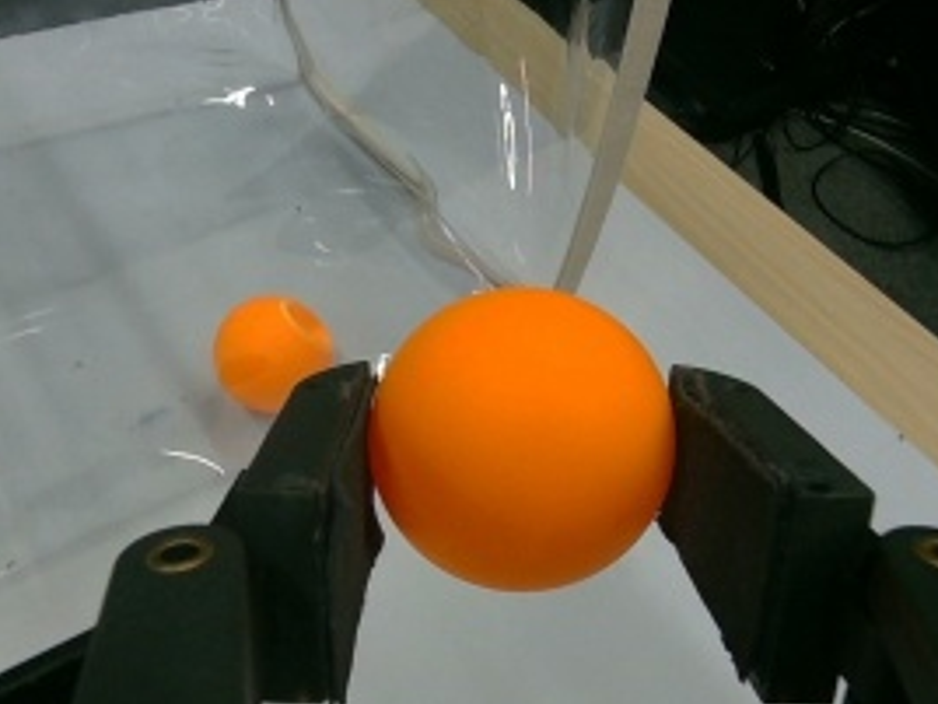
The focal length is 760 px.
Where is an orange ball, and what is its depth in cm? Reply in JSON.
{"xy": [274, 341], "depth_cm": 24.6}
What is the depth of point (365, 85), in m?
0.394
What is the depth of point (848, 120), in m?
1.683
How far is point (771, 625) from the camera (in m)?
0.071
